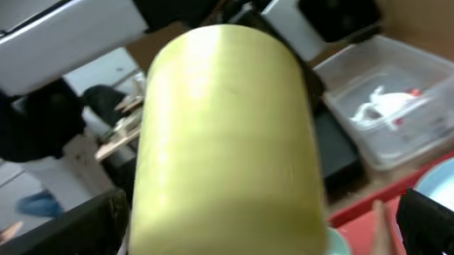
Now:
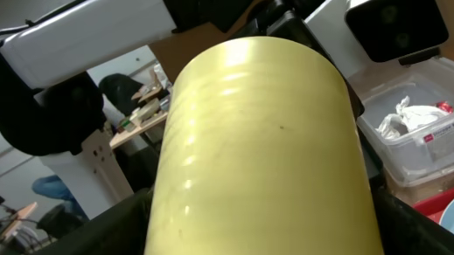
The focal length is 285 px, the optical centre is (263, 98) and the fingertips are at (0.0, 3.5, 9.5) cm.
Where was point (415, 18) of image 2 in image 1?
[352, 3]
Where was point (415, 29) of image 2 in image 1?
[355, 10]
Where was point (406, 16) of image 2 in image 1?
out of view
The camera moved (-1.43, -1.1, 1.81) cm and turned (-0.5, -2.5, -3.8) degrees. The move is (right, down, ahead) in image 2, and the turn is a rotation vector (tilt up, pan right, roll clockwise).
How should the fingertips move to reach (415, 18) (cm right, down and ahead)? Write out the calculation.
Same point in image 1: (352, 3)
Lens distortion: small
Without the rotation = (352, 3) rotated by (0.5, 2.5, 3.8) degrees = (372, 5)
Shift in x = 372 − 415 = -43 px
Pixels from centre = 372 − 263 = 109 px
Depth = (focal length × move right − pixels from centre × move ahead) ÷ shift = (285 × (-1.43) − 109 × 1.81) ÷ (-43) = (-407.55 − 197.29) ÷ (-43) = -604.84 ÷ (-43) = 14.1 cm
Right of the camera = (x − centre x) × depth ÷ focal length = (415 − 263) × 14.1 ÷ 285 = 7.5 cm
Down from the camera = (y − centre y) × depth ÷ focal length = (18 − 98) × 14.1 ÷ 285 = -4.0 cm
From the fingertips = (right, down, depth) − fingertips = (7.5, -4.0, 14.1) − (0.0, 3.5, 9.5) = (7.5, -7.5, 4.6) cm
Would closing now pinch that exact spot? no
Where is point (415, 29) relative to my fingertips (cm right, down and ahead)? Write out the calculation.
Same point in image 1: (355, 10)
Lens distortion: small
Without the rotation = (355, 10) rotated by (0.5, 2.5, 3.8) degrees = (375, 13)
Shift in x = 375 − 415 = -40 px
Pixels from centre = 375 − 263 = 112 px
Depth = (focal length × move right − pixels from centre × move ahead) ÷ shift = (285 × (-1.43) − 112 × 1.81) ÷ (-40) = (-407.55 − 202.72) ÷ (-40) = -610.27 ÷ (-40) = 15.3 cm
Right of the camera ≈ 8.3 cm
Down from the camera ≈ -3.8 cm
From the fingertips = (right, down, depth) − fingertips = (8.3, -3.8, 15.3) − (0.0, 3.5, 9.5) = (8.3, -7.3, 5.8) cm
Would closing now pinch that exact spot? no
